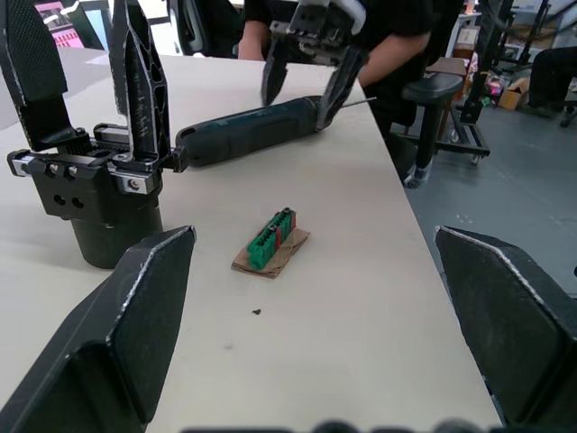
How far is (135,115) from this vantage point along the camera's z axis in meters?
0.164

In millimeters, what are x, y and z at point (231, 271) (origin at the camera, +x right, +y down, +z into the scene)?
(-35, 35, 215)

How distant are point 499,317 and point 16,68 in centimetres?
20.3

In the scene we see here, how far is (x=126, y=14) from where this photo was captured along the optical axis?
0.474ft

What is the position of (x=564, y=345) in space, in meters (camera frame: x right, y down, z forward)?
(0.047, 0.022, 0.060)

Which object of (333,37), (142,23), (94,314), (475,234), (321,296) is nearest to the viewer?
(94,314)

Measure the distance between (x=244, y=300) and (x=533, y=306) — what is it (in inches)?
6.07

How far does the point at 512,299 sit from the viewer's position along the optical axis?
69mm

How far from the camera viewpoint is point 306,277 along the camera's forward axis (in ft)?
0.707

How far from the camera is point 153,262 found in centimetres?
7.3

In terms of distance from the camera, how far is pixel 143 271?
2.74 inches

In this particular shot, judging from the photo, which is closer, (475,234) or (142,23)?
(475,234)

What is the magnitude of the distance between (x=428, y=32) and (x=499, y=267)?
87.8cm

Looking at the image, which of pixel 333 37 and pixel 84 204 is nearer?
pixel 84 204

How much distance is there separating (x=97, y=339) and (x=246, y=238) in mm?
187

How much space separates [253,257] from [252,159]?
0.157 metres

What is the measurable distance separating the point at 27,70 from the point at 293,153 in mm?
234

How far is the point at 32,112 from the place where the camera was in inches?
6.74

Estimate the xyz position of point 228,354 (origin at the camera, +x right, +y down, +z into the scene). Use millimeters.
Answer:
(-29, 67, 170)

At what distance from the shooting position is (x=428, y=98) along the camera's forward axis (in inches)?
33.28

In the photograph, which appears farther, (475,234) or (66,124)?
(66,124)

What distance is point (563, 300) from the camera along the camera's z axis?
0.206ft

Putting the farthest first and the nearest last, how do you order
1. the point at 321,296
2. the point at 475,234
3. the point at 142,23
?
the point at 321,296, the point at 142,23, the point at 475,234
